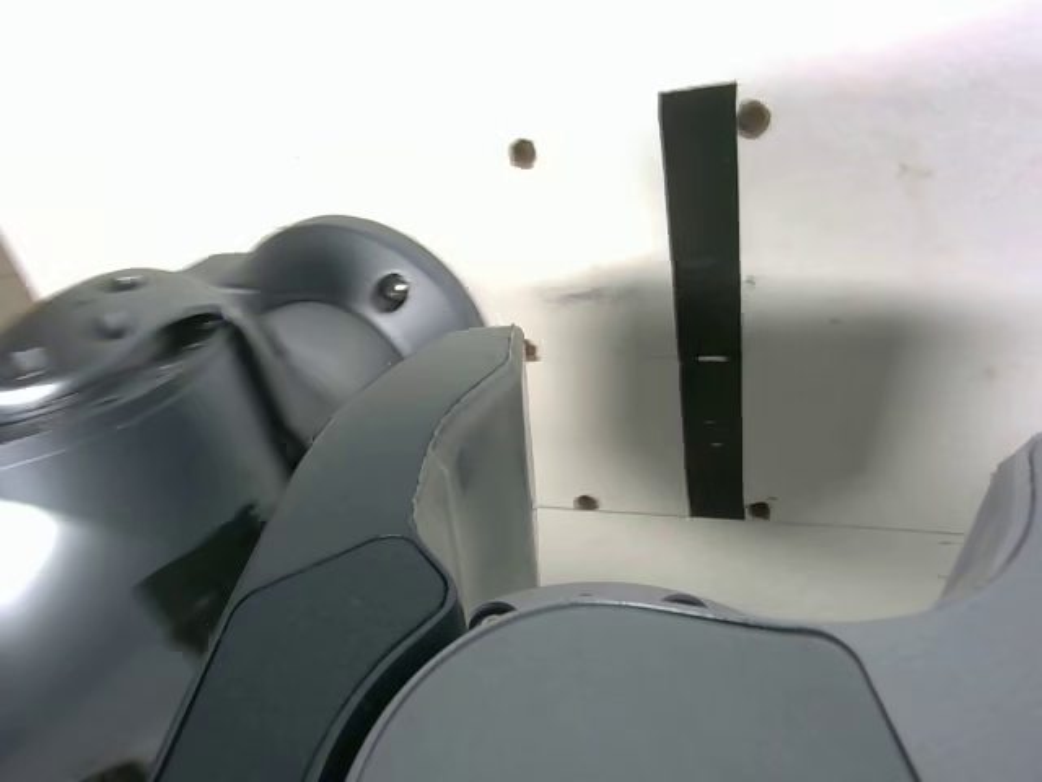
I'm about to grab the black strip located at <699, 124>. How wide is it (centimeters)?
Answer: 1.9 cm
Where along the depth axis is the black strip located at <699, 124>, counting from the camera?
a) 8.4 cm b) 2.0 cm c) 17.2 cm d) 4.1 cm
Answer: c)
